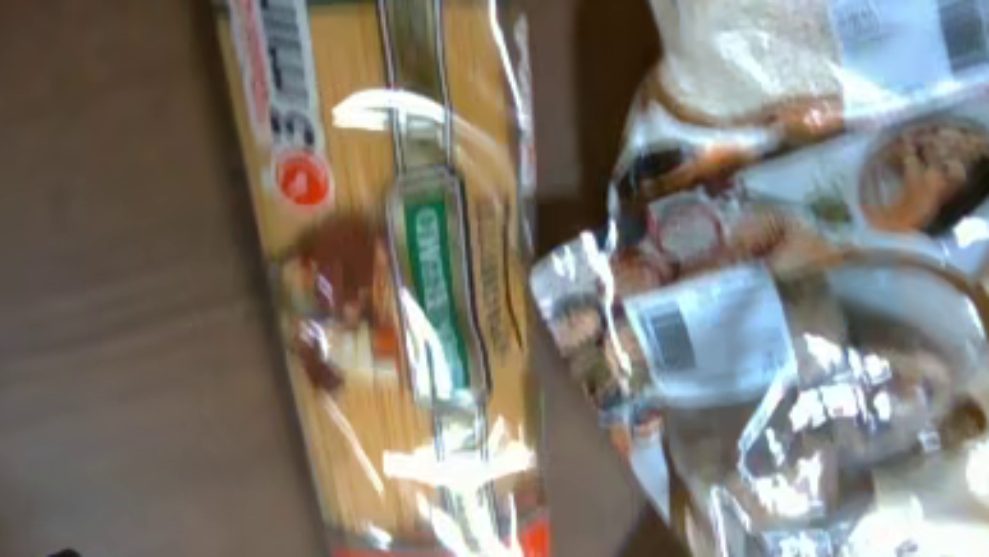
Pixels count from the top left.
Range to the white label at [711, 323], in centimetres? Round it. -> approx. 27 centimetres
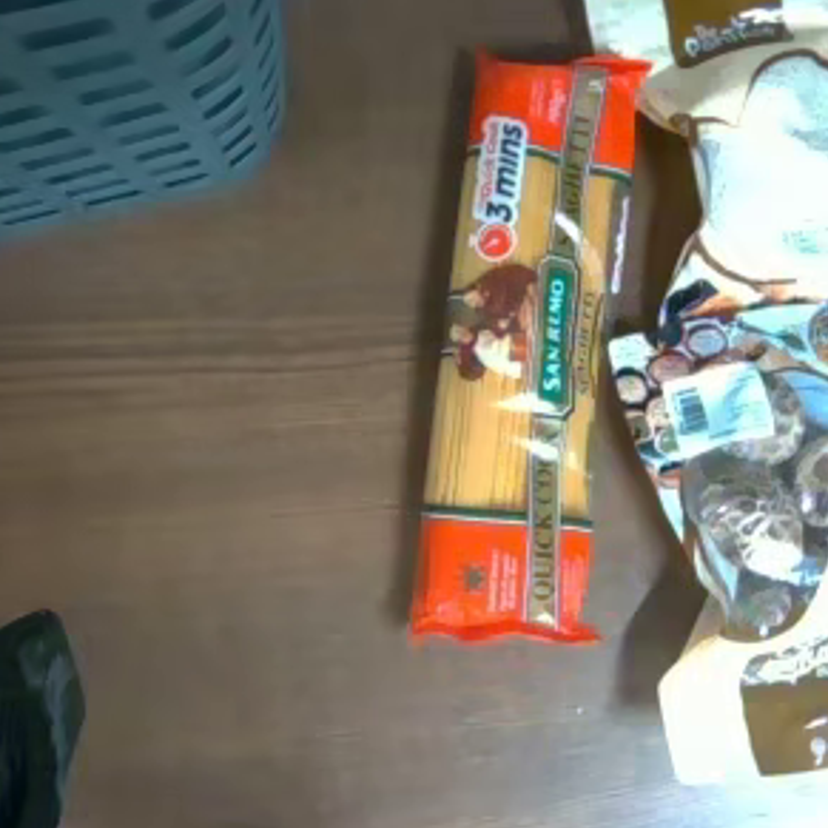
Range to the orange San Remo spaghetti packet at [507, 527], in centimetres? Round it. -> approx. 43 centimetres
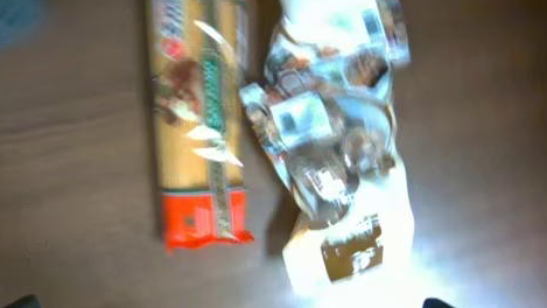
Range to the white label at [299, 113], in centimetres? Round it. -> approx. 37 centimetres
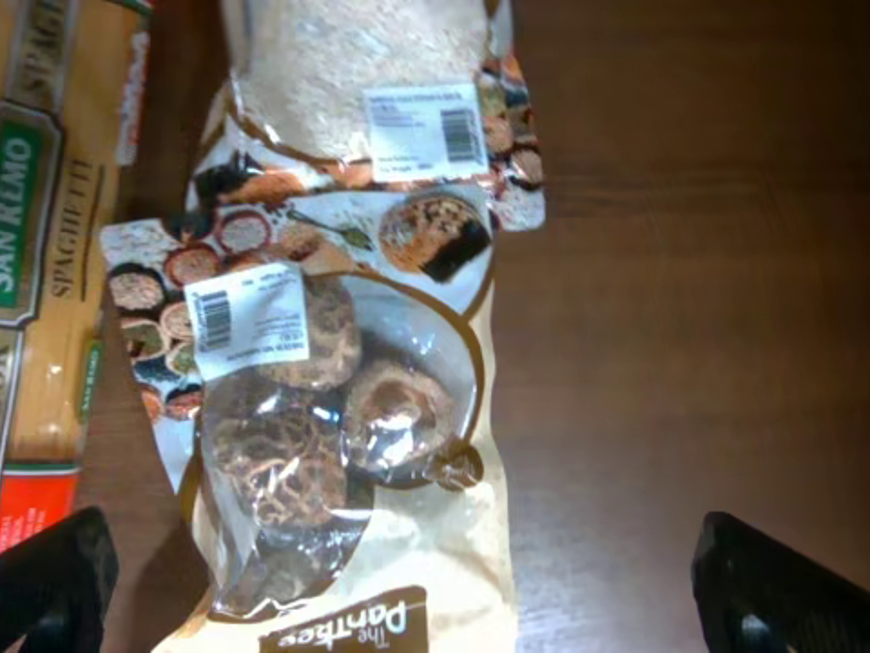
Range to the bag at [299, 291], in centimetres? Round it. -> approx. 23 centimetres
